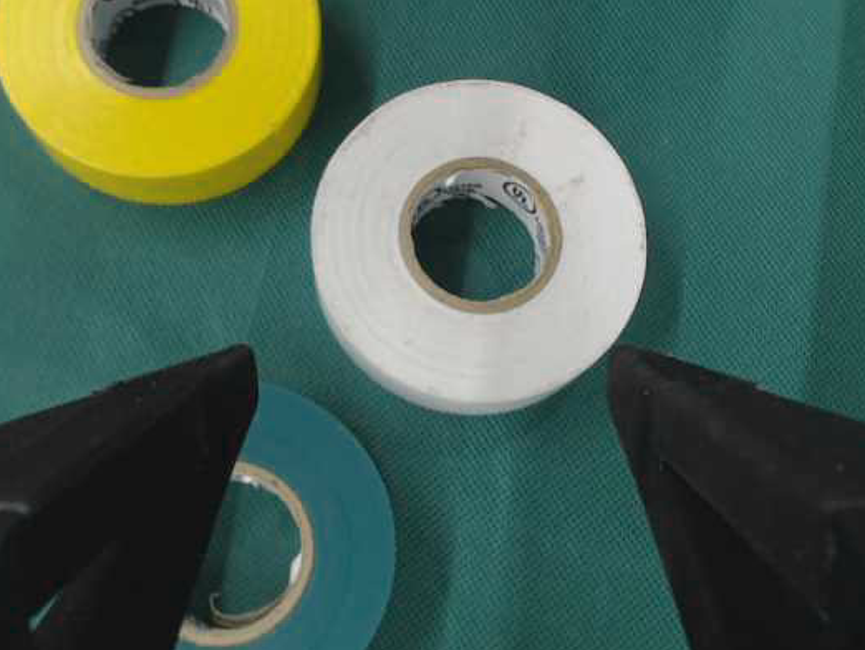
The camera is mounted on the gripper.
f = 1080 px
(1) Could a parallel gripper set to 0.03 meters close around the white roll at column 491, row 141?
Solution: No.
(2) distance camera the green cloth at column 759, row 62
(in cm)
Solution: About 27.5 centimeters.
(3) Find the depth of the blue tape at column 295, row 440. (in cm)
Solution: About 22.6 centimeters.
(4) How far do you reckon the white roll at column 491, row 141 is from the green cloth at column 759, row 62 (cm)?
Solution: About 8.1 centimeters.
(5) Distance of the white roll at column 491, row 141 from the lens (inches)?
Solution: About 9.6 inches.
